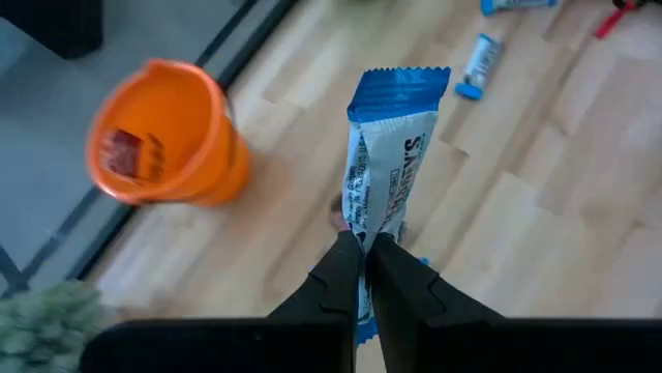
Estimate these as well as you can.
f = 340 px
the light blue-and-white candy bar real-world length (centimetres): 4.7
